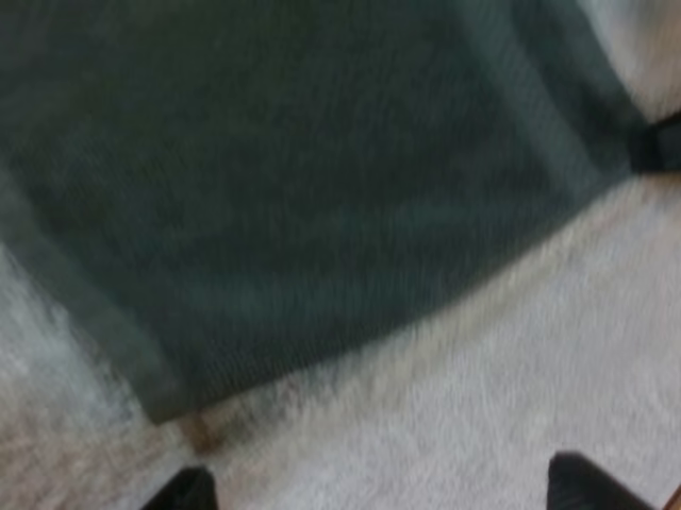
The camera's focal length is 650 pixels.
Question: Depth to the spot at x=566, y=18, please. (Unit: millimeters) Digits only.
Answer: 302

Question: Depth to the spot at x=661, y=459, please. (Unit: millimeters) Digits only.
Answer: 292

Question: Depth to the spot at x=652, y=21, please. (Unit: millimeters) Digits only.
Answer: 343

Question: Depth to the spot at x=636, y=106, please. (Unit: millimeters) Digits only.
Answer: 324

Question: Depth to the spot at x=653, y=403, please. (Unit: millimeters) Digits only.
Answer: 296

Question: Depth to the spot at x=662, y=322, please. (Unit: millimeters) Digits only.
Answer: 307

